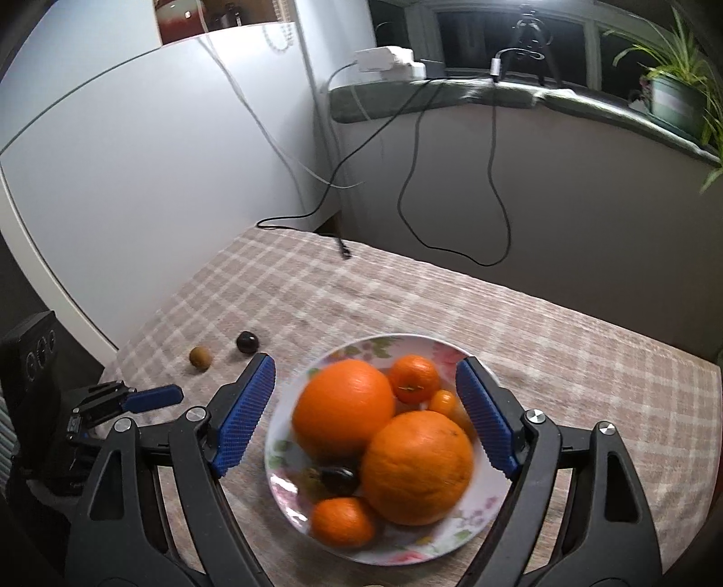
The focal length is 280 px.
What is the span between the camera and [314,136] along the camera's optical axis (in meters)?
0.57

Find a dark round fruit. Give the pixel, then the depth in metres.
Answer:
(339, 480), 0.129 metres

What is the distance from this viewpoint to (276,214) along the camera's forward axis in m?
0.56

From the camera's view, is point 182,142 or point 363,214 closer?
point 182,142

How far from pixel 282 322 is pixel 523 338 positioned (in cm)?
25.4

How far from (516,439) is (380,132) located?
0.56 meters

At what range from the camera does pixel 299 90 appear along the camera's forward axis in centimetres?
48.8

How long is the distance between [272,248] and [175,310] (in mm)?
183

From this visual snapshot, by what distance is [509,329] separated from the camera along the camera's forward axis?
9.55 inches

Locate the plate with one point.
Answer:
(470, 519)

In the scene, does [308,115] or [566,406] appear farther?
[308,115]

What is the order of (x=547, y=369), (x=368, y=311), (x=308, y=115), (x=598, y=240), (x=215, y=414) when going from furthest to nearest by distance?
1. (x=308, y=115)
2. (x=598, y=240)
3. (x=368, y=311)
4. (x=547, y=369)
5. (x=215, y=414)

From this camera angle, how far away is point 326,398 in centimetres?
16.0

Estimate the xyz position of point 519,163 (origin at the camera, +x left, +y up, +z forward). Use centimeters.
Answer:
(-26.8, 21.0, 39.0)

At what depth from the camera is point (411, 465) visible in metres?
0.11

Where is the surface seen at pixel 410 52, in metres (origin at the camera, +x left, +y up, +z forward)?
(-0.090, 0.444, 0.386)

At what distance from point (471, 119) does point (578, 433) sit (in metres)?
0.48

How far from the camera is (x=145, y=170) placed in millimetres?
304

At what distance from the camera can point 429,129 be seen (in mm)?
442
